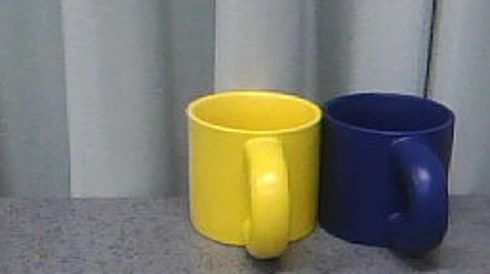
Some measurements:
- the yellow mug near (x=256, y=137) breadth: 84 mm
